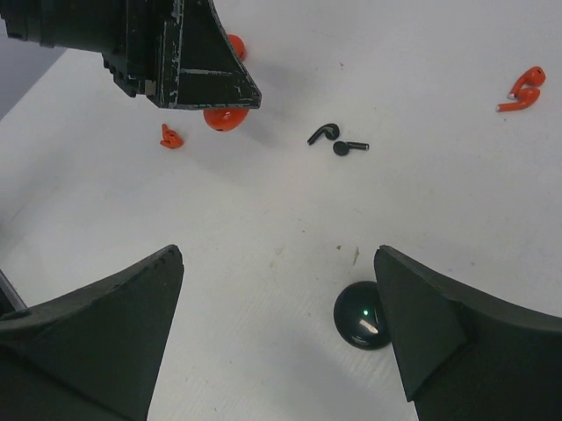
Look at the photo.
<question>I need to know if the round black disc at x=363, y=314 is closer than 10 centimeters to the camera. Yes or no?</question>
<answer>no</answer>
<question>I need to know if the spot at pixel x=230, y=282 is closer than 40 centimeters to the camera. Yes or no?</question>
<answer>yes</answer>
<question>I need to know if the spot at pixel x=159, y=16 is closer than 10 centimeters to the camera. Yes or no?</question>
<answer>no</answer>
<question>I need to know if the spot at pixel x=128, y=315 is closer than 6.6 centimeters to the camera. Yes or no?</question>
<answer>no</answer>
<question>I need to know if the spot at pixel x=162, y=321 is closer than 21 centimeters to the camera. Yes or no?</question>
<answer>yes</answer>
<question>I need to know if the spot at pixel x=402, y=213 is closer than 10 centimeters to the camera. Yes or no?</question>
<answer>no</answer>
